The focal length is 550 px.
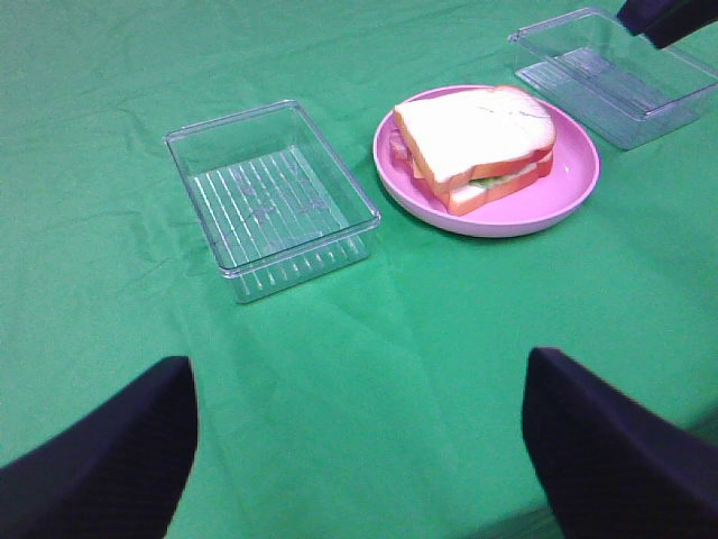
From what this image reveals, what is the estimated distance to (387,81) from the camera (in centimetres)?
66.5

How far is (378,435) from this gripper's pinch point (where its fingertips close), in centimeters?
27.0

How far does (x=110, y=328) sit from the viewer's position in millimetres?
431

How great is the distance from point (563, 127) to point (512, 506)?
37.2 centimetres

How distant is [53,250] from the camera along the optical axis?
1.593 feet

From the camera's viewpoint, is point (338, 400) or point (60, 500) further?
point (338, 400)

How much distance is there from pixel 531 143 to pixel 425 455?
0.971ft

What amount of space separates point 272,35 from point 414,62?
199mm

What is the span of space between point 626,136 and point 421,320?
31.4cm

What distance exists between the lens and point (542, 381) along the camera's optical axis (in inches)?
4.34

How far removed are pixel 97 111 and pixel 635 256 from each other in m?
0.572

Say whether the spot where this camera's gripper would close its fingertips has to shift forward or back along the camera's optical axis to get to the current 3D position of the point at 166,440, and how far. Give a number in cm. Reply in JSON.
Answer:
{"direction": "back", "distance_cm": 1.8}

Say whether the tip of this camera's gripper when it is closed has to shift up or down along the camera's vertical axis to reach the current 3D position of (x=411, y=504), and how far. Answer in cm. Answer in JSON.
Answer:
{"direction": "down", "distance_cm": 12.8}

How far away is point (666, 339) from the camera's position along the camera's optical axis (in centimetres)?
42.3

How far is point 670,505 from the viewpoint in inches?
2.76

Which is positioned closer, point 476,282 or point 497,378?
point 497,378

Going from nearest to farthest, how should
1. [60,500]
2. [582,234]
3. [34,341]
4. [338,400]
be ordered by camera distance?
1. [60,500]
2. [338,400]
3. [34,341]
4. [582,234]

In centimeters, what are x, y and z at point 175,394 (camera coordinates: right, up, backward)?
(-3.5, -2.9, -10.7)

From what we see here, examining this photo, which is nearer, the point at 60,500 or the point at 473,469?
the point at 60,500

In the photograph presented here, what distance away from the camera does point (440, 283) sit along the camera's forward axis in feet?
1.504

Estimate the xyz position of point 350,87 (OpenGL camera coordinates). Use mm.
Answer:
(-7, 187, -658)

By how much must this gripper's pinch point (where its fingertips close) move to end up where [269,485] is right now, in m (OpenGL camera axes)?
(-0.055, -0.120, -0.230)

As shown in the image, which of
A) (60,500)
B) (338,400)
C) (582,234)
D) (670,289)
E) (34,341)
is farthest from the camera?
(582,234)

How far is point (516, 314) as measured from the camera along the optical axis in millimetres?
438

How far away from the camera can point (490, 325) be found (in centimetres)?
43.1

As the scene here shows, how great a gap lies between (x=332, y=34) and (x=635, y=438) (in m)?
0.736

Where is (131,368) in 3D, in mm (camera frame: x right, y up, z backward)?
(-164, -90, -407)
